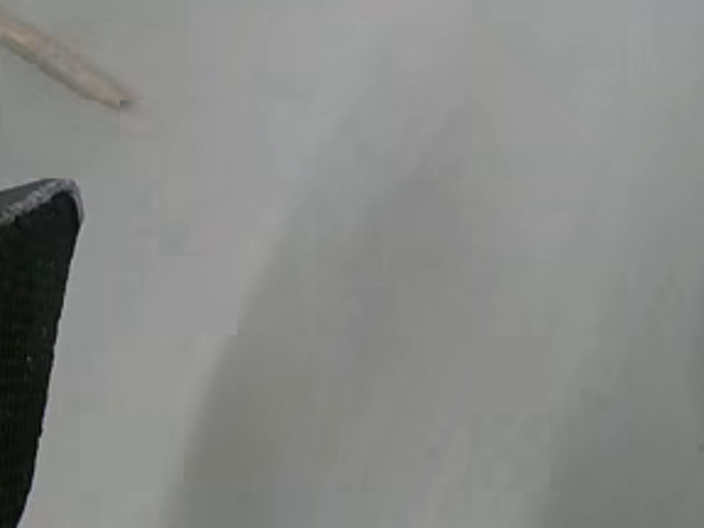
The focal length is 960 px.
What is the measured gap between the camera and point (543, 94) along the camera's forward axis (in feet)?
0.522

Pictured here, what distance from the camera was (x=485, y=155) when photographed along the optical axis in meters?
0.156

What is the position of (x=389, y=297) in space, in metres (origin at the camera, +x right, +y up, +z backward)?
(0.006, -0.005, -0.150)

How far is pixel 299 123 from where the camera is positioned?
16.3 centimetres

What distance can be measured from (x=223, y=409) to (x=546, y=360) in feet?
0.157

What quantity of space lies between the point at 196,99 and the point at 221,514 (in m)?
0.071

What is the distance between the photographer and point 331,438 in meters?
0.143

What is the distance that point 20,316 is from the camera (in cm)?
8.4

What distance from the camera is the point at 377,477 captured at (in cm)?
14.0

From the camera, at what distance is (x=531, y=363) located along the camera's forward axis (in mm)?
143

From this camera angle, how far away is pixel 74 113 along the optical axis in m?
0.170

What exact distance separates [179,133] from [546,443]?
7.9cm

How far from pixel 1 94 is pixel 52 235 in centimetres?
9.2

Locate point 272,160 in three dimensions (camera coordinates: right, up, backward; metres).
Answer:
(-0.014, 0.018, -0.161)

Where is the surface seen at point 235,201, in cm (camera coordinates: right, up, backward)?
(-1.9, 1.1, -15.9)

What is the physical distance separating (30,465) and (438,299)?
0.075 meters

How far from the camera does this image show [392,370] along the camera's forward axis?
0.146 m
